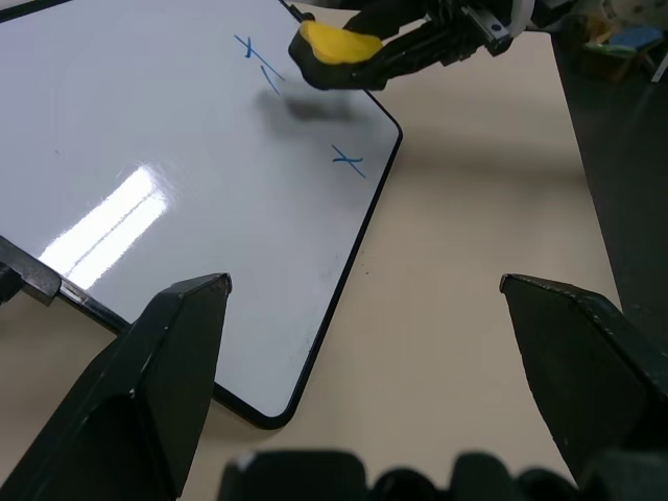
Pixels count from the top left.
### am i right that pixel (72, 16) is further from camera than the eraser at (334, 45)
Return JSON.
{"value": false}

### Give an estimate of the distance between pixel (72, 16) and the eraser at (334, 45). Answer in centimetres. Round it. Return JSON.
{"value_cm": 13}

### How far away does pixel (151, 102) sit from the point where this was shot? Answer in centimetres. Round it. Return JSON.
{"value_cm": 20}

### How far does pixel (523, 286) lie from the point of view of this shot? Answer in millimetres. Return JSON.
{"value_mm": 96}

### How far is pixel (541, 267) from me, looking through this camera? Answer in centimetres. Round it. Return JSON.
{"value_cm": 26}

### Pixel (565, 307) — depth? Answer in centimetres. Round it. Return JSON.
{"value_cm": 8}

